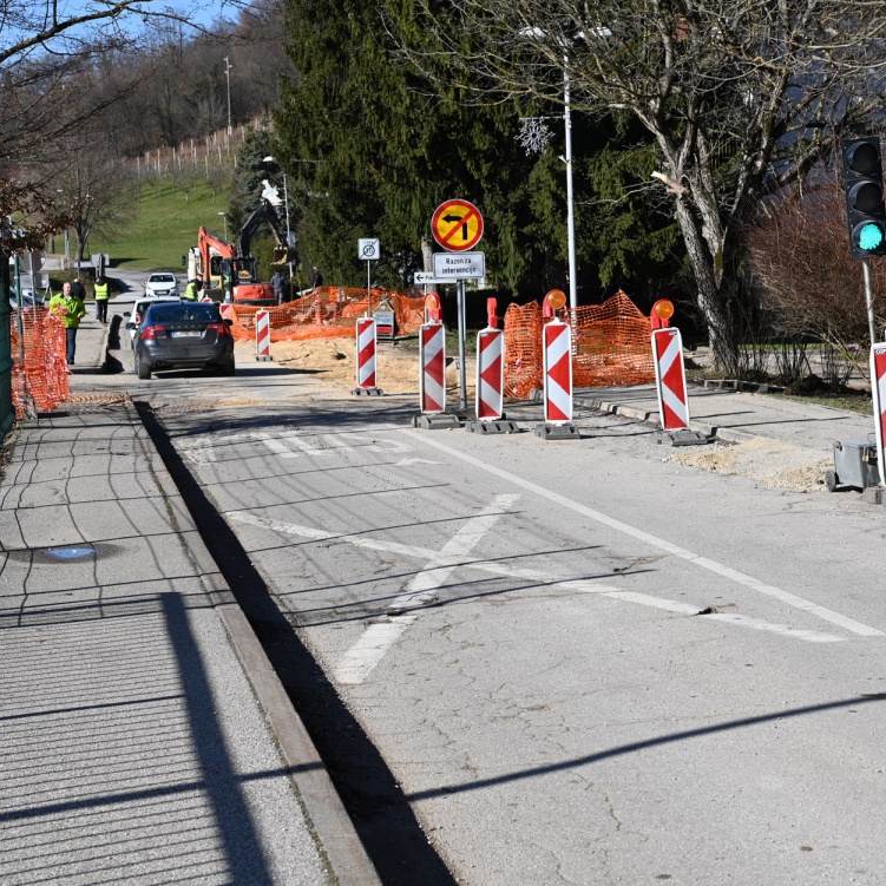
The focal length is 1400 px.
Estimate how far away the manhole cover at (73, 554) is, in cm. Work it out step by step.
Endpoints: (44, 555), (97, 551)
Actual size ~ 36.1 cm
Size in the image = sqrt((97 - 44)**2 + (555 - 551)**2) = 53 px
Depth = focal length * actual size / size in the image = 1400 * 36.1 / 53 = 953.6 cm
